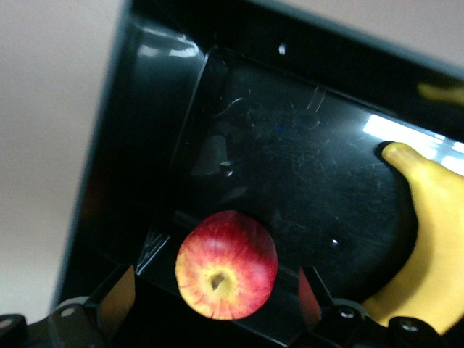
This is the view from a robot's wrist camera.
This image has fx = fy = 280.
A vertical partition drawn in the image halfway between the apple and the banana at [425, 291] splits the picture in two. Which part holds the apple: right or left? left
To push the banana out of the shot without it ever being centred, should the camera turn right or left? left
